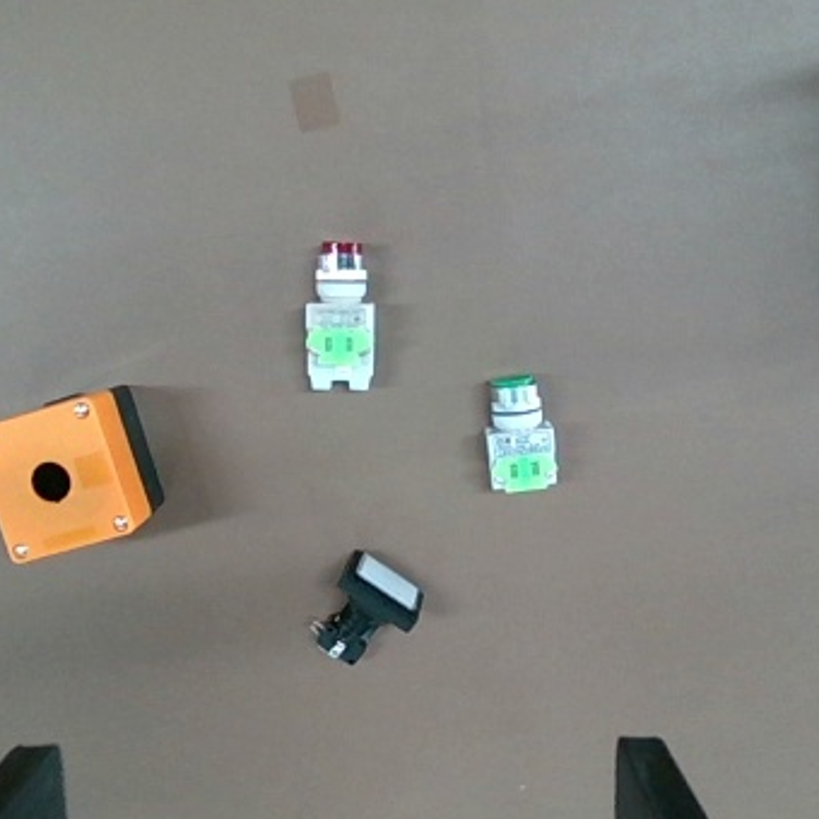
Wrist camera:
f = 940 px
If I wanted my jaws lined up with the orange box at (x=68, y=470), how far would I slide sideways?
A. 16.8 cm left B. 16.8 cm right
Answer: A. 16.8 cm left
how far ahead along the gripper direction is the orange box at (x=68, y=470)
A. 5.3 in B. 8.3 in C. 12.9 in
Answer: C. 12.9 in
